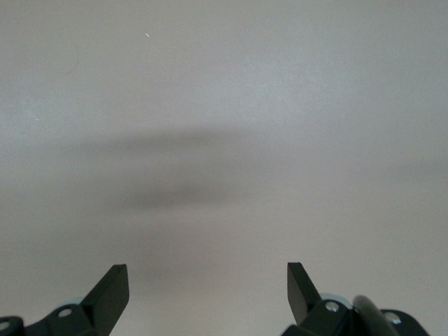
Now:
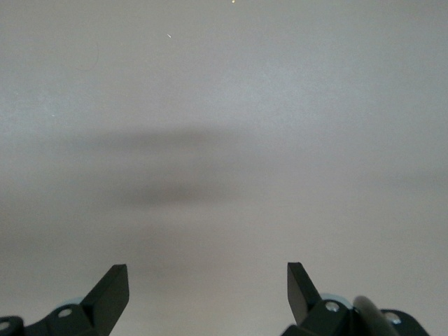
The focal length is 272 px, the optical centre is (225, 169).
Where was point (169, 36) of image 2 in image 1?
[147, 34]
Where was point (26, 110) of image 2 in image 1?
[10, 115]
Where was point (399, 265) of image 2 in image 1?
[390, 254]
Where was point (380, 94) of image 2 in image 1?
[362, 83]
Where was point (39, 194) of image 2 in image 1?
[28, 199]
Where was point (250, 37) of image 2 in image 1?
[228, 32]
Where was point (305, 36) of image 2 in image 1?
[283, 28]
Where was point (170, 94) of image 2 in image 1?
[152, 93]
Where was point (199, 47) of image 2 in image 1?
[178, 45]
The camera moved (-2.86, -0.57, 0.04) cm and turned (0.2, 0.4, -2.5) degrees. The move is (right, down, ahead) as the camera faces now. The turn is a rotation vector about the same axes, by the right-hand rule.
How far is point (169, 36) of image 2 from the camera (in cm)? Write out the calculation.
Match in image 1: (147, 34)
Lens distortion: small
Corrected for the turn = (147, 34) rotated by (-0.2, -0.4, 2.5) degrees = (151, 32)
Parallax in x = 151 - 169 = -18 px
Pixels from centre = 151 - 225 = -74 px
Depth = (focal length * move right - pixels from centre * move ahead) / parallax = (272 * (-2.86) - (-74) * 0.04) / (-18) = (-777.92 - (-2.96)) / (-18) = -774.96 / (-18) = 43.1 cm
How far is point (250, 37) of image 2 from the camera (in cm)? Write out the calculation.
Match in image 1: (228, 32)
Lens distortion: small
Corrected for the turn = (228, 32) rotated by (-0.2, -0.4, 2.5) degrees = (232, 33)
Parallax in x = 232 - 250 = -18 px
Pixels from centre = 232 - 225 = 7 px
Depth = (focal length * move right - pixels from centre * move ahead) / parallax = (272 * (-2.86) - 7 * 0.04) / (-18) = (-777.92 - 0.28) / (-18) = -778.2 / (-18) = 43.2 cm
